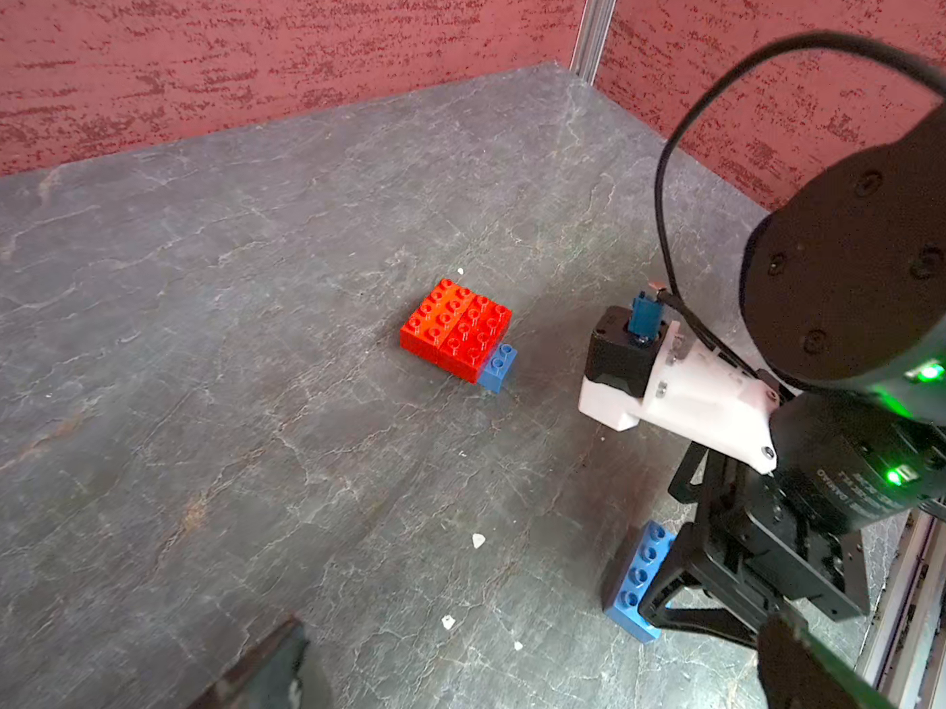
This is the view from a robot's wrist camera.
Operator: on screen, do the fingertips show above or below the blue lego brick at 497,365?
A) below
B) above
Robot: A
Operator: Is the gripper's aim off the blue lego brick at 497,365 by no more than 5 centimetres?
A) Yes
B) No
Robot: B
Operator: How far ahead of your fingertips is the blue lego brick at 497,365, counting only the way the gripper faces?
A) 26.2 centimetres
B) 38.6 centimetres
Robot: A
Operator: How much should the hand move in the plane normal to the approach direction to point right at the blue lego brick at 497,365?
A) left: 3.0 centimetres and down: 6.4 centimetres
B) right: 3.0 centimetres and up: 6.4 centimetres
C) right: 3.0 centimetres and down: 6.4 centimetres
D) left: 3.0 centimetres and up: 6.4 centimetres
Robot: A
